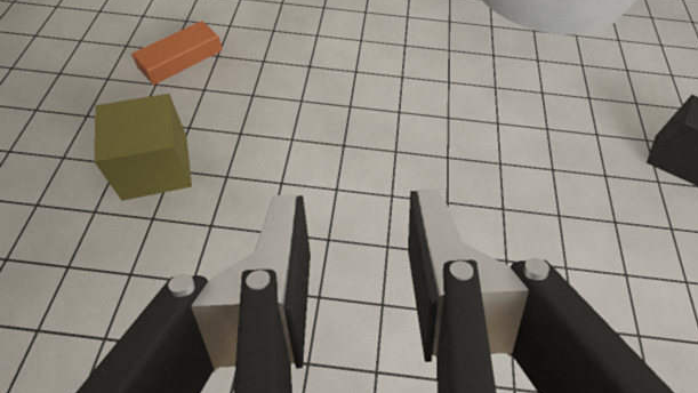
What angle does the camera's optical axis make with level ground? Roughly 59 deg.
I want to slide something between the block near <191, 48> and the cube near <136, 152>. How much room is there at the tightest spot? Roughly 49 millimeters.
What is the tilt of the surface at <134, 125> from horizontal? Roughly 0 deg.
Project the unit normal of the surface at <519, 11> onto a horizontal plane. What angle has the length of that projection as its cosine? Roughly 13 deg.
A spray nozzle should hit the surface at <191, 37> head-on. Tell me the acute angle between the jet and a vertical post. Roughly 0 deg.
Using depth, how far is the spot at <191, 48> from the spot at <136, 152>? Roughly 110 millimeters.
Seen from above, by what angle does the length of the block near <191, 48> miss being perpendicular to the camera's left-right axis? Roughly 47 deg.
